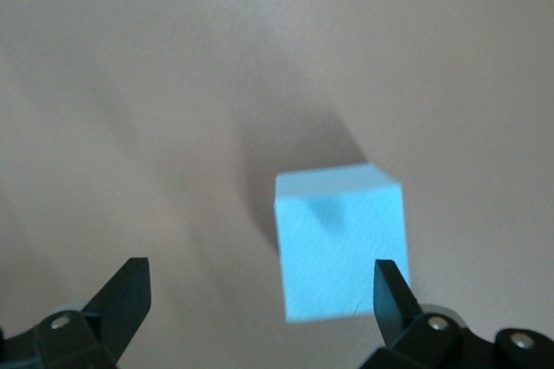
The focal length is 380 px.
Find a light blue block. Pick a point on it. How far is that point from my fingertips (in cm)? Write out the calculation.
Where the fingertips would meet: pixel (261, 281), depth ≈ 16.4 cm
Light blue block: pixel (339, 215), depth ≈ 17.7 cm
Forward = object depth - fingertip depth = 17.7 - 16.4 = 1.3 cm
Right of the fingertips ≈ 3.6 cm
Down from the fingertips ≈ -2.6 cm
Straight-line distance = sqrt(forward^2 + right^2 + down^2) = sqrt(1.3^2 + 3.6^2 + (-2.6)^2) = 4.6 cm
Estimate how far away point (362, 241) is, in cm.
17.8
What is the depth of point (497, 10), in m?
0.228
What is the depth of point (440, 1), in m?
0.227
